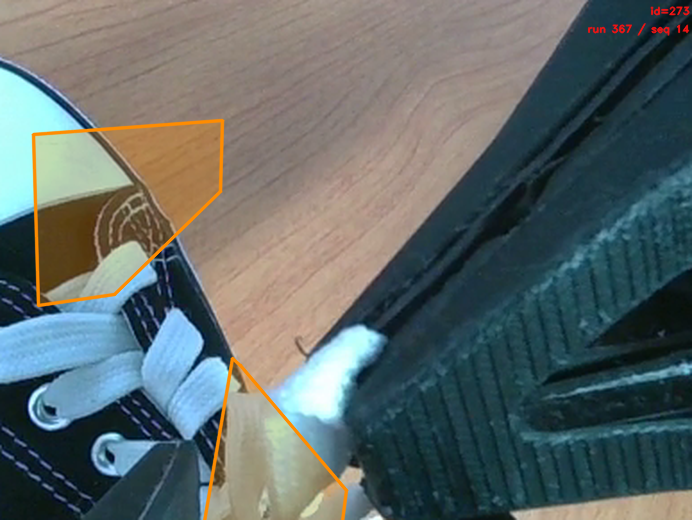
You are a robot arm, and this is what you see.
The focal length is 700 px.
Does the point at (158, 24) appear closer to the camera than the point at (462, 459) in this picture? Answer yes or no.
no

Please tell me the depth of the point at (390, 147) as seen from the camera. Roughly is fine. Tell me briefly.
The depth of the point at (390, 147) is 285 millimetres.

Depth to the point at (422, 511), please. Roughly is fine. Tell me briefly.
The point at (422, 511) is at a depth of 69 millimetres.

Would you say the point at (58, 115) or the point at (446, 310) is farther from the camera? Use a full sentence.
Of the pair the point at (58, 115) and the point at (446, 310), the one farther out is the point at (58, 115).

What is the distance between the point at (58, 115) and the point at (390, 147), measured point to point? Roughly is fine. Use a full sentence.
The point at (58, 115) and the point at (390, 147) sit about 149 millimetres from each other.

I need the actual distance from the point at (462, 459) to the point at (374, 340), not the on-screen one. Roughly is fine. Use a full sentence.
The point at (462, 459) and the point at (374, 340) sit about 14 millimetres from each other.

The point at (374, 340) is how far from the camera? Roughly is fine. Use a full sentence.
The camera is separated from the point at (374, 340) by 67 millimetres.

